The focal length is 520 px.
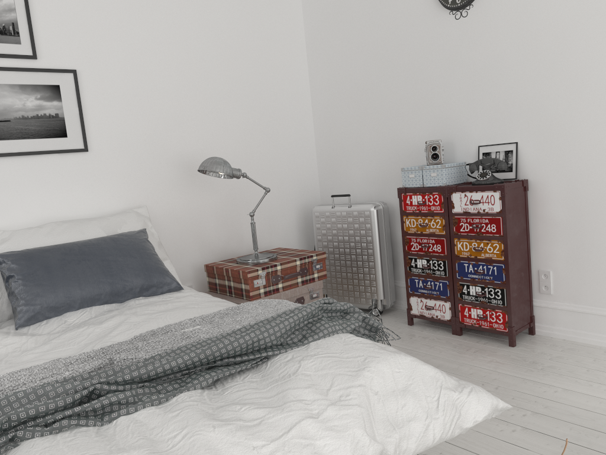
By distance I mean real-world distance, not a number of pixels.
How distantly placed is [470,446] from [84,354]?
1.48m

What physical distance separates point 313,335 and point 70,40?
2429 millimetres

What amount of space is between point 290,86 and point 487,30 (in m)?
1.63

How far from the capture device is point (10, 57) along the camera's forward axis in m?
2.91

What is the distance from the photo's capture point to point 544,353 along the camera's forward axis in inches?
113

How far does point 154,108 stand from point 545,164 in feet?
8.05

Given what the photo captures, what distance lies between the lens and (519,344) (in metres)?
3.03

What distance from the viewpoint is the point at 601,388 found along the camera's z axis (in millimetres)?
2403

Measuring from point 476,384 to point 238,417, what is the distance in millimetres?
1597

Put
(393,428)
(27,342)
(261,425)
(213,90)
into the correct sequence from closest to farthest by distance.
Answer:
(261,425) → (393,428) → (27,342) → (213,90)

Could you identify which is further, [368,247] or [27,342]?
[368,247]

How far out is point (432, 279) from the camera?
11.0ft

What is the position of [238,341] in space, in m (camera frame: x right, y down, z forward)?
(-0.21, 0.37, 1.69)

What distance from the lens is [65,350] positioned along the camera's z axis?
81.3 inches

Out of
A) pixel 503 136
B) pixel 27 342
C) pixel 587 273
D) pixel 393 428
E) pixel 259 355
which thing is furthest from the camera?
pixel 503 136

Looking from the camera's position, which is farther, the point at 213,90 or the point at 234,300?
the point at 213,90

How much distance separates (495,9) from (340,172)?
5.41ft

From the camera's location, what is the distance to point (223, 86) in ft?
12.5

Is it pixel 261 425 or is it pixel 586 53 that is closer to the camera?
pixel 261 425

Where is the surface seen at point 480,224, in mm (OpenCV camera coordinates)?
(1025, -15, 3035)

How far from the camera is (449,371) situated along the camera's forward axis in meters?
2.75

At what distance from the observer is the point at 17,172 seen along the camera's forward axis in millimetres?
2959

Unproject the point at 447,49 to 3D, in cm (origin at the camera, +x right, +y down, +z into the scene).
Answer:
(92, -113, 334)
